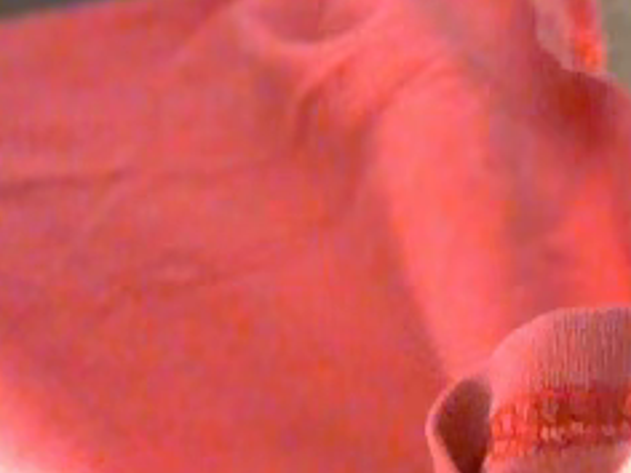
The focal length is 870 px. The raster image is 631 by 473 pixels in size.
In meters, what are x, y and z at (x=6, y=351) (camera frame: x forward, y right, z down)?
(0.313, -0.100, 0.039)

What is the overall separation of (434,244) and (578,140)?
50 millimetres

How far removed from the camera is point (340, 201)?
266 millimetres

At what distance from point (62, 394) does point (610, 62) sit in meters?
0.21

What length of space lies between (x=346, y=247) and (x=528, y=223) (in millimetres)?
60

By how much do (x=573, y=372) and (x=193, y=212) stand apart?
0.20m

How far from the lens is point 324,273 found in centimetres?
27.2

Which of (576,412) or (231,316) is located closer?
(576,412)

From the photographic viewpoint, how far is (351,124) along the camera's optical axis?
0.26 meters

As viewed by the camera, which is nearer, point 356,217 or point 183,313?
point 356,217

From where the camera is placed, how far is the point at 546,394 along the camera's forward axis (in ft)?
0.34

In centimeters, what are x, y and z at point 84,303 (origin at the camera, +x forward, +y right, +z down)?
(30.8, -7.4, 2.2)

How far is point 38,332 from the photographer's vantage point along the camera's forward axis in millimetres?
312

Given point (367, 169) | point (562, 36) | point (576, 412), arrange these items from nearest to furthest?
point (576, 412), point (562, 36), point (367, 169)

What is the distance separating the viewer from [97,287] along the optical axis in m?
0.31

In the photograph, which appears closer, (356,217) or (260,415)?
(356,217)

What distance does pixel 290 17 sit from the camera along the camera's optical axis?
26.6 centimetres

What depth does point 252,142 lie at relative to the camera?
0.911 feet

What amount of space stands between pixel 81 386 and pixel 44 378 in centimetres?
1.3

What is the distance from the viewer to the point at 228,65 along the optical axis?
0.28 meters

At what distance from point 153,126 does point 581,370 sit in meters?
0.21

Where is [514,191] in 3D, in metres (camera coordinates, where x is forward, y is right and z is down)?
(0.232, 0.055, -0.012)

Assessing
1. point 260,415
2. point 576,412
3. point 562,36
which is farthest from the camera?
point 260,415
